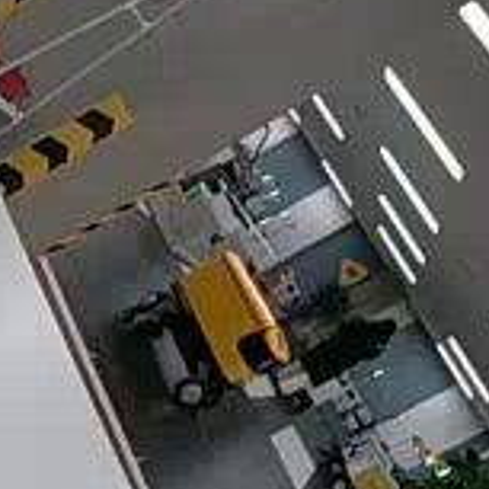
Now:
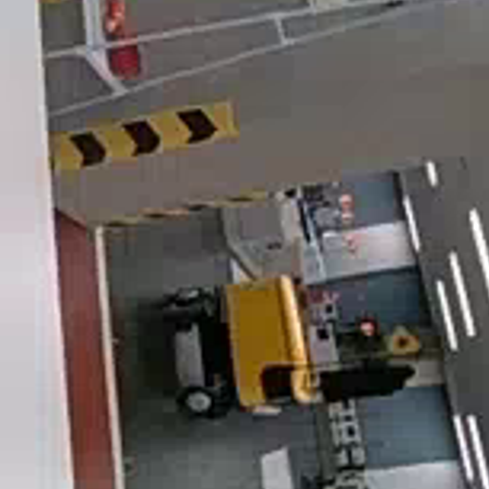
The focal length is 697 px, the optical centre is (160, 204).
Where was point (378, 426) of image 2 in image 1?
[374, 383]
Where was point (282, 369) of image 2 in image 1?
[255, 335]
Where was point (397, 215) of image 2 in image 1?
[322, 181]
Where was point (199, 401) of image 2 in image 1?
[191, 392]
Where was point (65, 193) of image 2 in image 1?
hidden
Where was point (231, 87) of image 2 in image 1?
[114, 80]
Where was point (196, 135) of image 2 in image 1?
[99, 134]
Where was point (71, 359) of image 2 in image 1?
hidden
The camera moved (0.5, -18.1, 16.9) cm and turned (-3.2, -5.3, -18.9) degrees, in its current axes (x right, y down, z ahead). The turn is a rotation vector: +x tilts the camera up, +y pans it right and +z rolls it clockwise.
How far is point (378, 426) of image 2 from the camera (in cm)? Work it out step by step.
Same point in image 1: (374, 383)
Lens distortion: small
Without the rotation = (374, 383) rotated by (3.2, 5.3, 18.9) degrees = (376, 418)
Disparity in y = 418 - 426 = -8 px, too small to triangulate
Depth ≈ 1334.4 cm
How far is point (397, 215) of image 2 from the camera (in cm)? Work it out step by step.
Same point in image 1: (322, 181)
Lens distortion: small
Without the rotation = (322, 181) rotated by (3.2, 5.3, 18.9) degrees = (396, 208)
Disparity in y = 208 - 215 = -7 px, too small to triangulate
Depth ≈ 1316.5 cm
